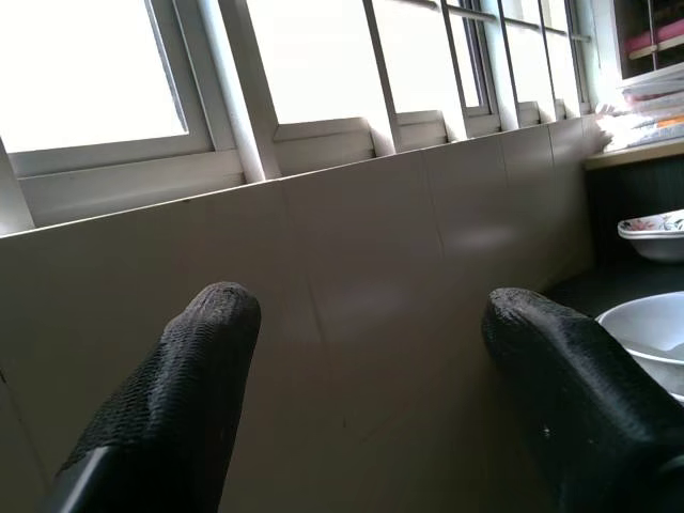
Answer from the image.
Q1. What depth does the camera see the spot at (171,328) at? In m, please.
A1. 0.075

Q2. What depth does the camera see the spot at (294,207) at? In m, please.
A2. 0.340

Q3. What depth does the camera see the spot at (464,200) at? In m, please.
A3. 0.526

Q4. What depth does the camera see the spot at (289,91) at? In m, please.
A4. 0.469

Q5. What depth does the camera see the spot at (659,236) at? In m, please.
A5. 0.635

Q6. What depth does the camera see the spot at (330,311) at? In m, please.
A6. 0.364

